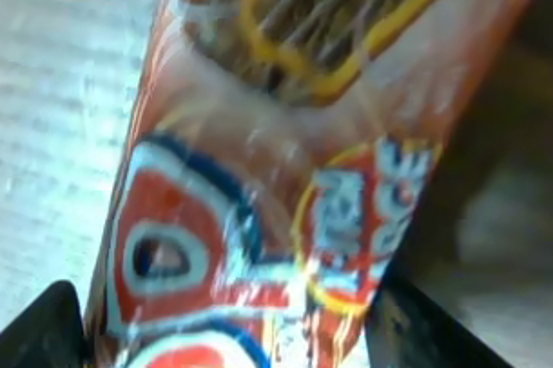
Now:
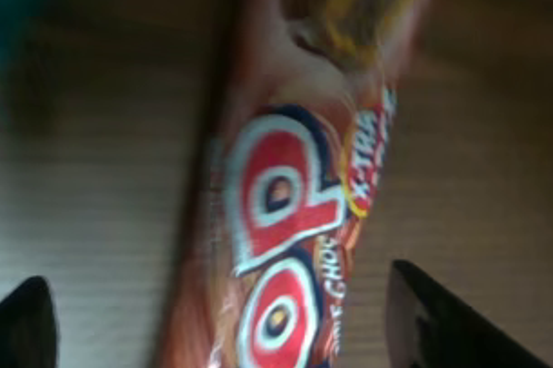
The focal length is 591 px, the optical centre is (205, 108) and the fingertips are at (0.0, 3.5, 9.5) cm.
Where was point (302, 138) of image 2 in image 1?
[198, 190]
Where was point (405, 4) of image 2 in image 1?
out of view
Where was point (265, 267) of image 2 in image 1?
[151, 340]
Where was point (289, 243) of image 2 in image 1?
[195, 318]
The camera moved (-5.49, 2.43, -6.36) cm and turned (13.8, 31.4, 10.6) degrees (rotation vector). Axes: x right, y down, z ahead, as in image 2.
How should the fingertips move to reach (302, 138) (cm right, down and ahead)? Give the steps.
Same point in image 1: (198, 190)
Lens distortion: small
Without the rotation = (198, 190) rotated by (-13.8, -31.4, -10.6) degrees = (-143, 411)
Disparity in x = -143 - 302 = -445 px
Pixels from centre = -143 - 205 = -348 px
Depth = (focal length × move right - pixels from centre × move ahead) / disparity = (591 × (-5.49) - (-348) × (-6.36)) / (-445) = (-3244.59 - 2213.28) / (-445) = -5457.87 / (-445) = 12.3 cm
Right of the camera = (x - centre x) × depth / focal length = (302 - 205) × 12.3 / 591 = 2.0 cm
Down from the camera = (y - centre y) × depth / focal length = (138 - 108) × 12.3 / 591 = 0.6 cm
Offset = (right, down, depth) - fingertips = (2.0, 0.6, 12.3) - (0.0, 3.5, 9.5) = (2.0, -2.9, 2.8) cm
Would the fingertips close on that exact spot? no
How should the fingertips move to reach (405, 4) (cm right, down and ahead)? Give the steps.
Same point in image 1: out of view, so can't triangulate
Depth by eye ≈ 13.0 cm
Right of the camera = (x - centre x) × depth / focal length = (405 - 205) × 13.0 / 591 = 4.4 cm
Down from the camera = (y - centre y) × depth / focal length = (4 - 108) × 13.0 / 591 = -2.3 cm
Offset = (right, down, depth) - fingertips = (4.4, -2.3, 13.0) - (0.0, 3.5, 9.5) = (4.4, -5.8, 3.5) cm
Would the fingertips close on that exact spot? no
